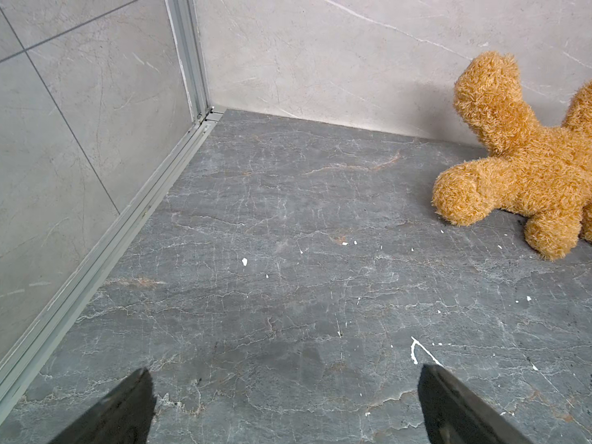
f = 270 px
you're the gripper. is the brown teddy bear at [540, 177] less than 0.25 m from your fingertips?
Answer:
No.
